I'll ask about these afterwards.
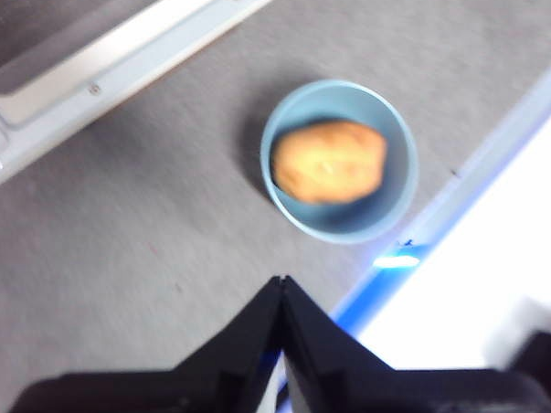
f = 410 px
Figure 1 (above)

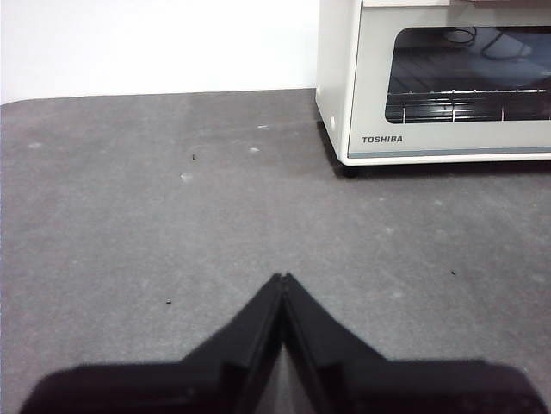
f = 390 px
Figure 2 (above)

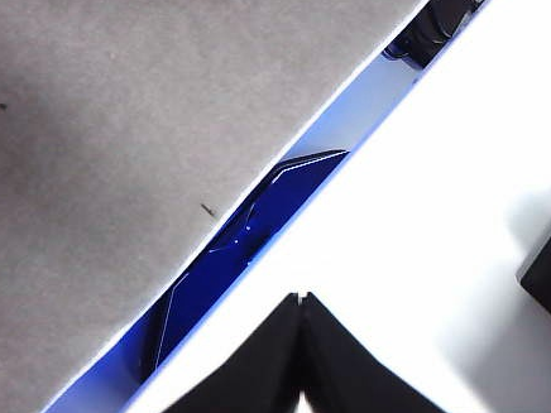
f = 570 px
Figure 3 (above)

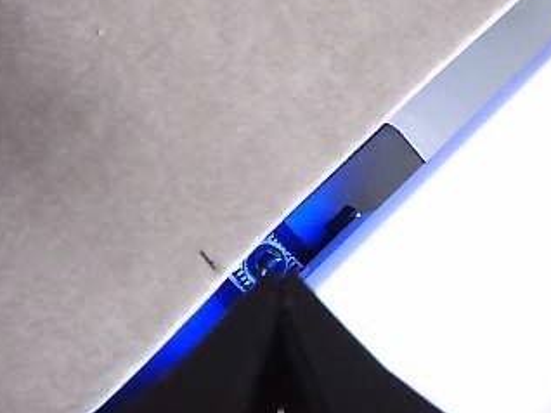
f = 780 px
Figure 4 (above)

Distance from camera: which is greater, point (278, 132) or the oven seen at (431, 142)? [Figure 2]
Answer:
Point (278, 132), by depth.
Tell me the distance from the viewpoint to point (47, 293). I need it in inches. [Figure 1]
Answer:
Maybe 11.9 in.
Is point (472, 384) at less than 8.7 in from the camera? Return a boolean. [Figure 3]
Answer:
false
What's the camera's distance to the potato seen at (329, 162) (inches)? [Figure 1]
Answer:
It's roughly 11.8 in from the lens.
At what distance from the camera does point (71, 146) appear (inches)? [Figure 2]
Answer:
19.7 in, roughly.
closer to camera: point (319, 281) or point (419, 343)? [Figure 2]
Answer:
Looks like point (419, 343).
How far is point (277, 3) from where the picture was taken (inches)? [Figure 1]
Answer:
Around 14.2 in.
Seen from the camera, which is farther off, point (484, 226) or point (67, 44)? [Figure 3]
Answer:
Point (484, 226) is more distant.
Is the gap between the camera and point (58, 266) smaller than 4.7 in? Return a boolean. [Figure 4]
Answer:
false
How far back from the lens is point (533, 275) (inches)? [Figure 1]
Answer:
Somewhere near 15.7 in.
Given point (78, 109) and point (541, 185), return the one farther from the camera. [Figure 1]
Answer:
The farther one is point (541, 185).
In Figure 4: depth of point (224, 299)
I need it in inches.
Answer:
It's roughly 12.2 in from the lens.
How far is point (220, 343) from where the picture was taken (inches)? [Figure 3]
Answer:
The camera is 11.3 in from point (220, 343).
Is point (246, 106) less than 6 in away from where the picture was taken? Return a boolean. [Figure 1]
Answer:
false
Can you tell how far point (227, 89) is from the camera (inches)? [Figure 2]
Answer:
Depth: 27.1 in.
